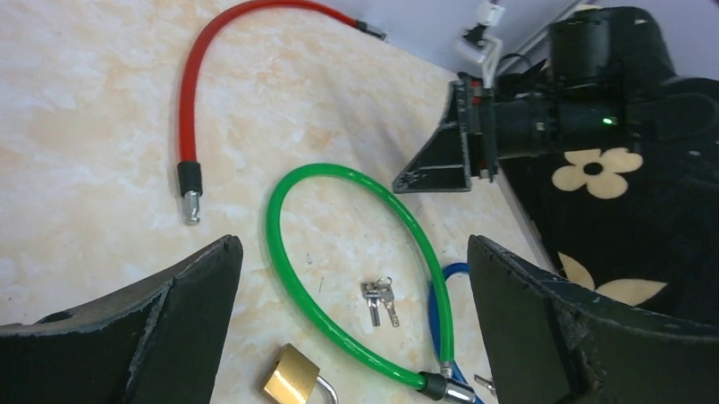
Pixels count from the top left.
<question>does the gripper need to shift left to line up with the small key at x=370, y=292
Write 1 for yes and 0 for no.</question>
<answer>0</answer>
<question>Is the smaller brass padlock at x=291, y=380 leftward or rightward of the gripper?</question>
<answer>left</answer>
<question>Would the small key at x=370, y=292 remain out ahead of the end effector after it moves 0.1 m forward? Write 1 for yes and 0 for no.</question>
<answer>0</answer>
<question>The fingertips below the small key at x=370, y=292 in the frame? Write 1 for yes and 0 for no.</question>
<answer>0</answer>
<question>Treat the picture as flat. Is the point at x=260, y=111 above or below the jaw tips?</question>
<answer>above</answer>
